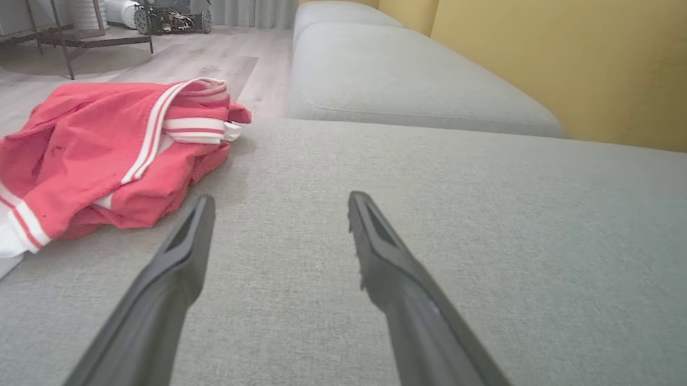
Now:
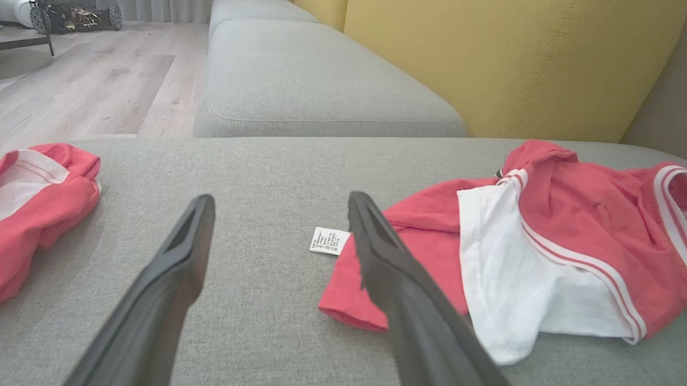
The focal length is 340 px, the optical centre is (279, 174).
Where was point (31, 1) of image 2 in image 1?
[136, 5]
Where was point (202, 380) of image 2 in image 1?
[327, 288]
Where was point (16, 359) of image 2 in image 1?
hidden
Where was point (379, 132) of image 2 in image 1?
[470, 130]
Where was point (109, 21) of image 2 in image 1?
[200, 24]
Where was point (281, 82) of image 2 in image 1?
[372, 78]
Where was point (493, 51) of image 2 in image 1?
[601, 56]
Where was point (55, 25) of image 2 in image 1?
[154, 27]
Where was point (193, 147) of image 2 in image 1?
[297, 124]
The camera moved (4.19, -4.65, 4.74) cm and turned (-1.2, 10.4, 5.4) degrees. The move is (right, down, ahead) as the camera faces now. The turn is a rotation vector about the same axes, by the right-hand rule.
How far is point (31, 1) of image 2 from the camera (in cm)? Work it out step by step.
Same point in image 1: (136, 5)
Lens distortion: too large to triangulate
Depth by eye ≈ 260.4 cm
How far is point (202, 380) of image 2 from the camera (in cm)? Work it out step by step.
Same point in image 1: (327, 288)
Lens distortion: small
With the camera's turn undone = (327, 288) rotated by (1.2, -10.4, -5.4) degrees = (275, 277)
Shift in y = 277 - 380 = -103 px
Pixels from centre = 277 - 174 = 103 px
Depth = (focal length × move down - pixels from centre × move ahead) / shift = (340 × (-4.65) - 103 × 4.74) / (-103) = (-1581 - 488.22) / (-103) = -2069.22 / (-103) = 20.1 cm
